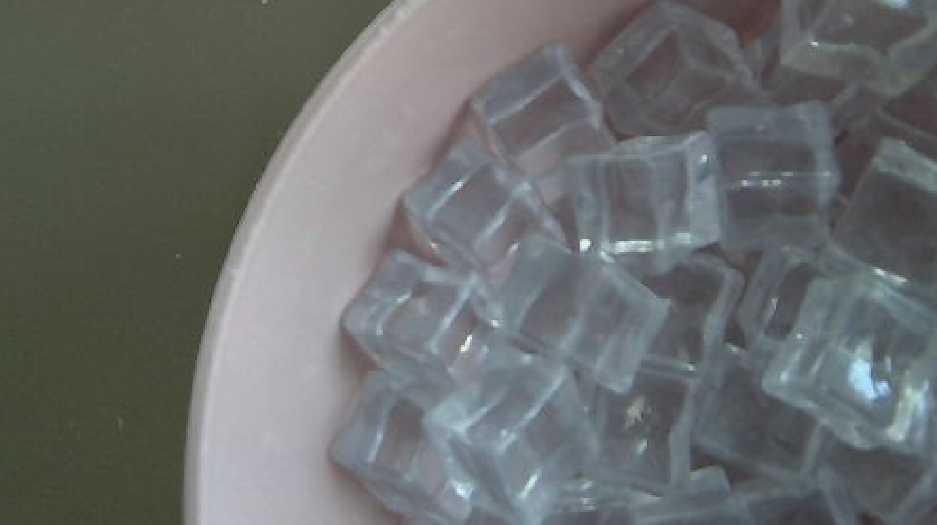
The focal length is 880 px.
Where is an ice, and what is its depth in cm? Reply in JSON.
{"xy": [774, 165], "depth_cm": 16.7}
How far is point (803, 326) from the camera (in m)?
0.16
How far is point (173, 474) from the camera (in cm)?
23.5
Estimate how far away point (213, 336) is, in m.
0.14
